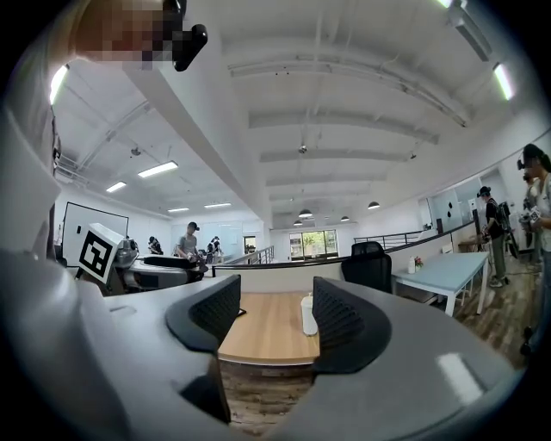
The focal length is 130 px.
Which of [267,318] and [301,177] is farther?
[301,177]

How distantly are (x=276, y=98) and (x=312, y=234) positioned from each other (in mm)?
6239

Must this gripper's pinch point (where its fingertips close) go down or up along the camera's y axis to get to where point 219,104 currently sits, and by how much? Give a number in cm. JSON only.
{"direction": "up", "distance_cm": 139.4}

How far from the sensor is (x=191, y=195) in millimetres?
5628

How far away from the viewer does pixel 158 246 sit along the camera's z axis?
3.255 m

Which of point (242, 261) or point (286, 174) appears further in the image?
point (286, 174)

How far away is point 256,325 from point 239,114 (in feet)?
9.025

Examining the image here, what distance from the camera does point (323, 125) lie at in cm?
245.5

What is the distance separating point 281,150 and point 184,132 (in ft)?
10.064

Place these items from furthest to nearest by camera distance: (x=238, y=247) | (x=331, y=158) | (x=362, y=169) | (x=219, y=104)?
(x=238, y=247) > (x=362, y=169) > (x=331, y=158) > (x=219, y=104)

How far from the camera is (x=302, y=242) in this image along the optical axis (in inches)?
267.54

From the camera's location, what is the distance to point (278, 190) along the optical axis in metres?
5.889

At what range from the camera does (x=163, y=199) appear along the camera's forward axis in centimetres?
536.9

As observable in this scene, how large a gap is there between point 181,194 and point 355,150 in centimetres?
743.0

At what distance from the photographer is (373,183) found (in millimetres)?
5457

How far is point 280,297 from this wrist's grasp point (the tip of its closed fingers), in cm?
116.4

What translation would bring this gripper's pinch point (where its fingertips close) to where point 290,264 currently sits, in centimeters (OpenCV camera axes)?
(16.6, 44.5, 115.7)

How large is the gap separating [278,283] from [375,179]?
632.7cm

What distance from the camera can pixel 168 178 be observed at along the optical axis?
3.989 m

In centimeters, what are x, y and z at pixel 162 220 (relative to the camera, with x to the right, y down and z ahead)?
(-567.1, 26.1, 535.1)

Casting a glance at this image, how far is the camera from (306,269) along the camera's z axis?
120.6cm

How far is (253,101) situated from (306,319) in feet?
9.968

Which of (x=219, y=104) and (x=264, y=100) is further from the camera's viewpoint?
(x=264, y=100)

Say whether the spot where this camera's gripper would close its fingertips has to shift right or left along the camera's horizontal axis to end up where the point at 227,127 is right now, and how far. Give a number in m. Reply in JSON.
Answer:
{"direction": "left", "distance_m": 0.624}

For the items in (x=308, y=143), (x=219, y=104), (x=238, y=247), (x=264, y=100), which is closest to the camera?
(x=219, y=104)

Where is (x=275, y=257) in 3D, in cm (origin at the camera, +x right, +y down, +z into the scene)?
(1.2, 226.3, 676.7)

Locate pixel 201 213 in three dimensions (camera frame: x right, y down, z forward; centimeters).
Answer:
(-368.7, -13.2, 607.0)
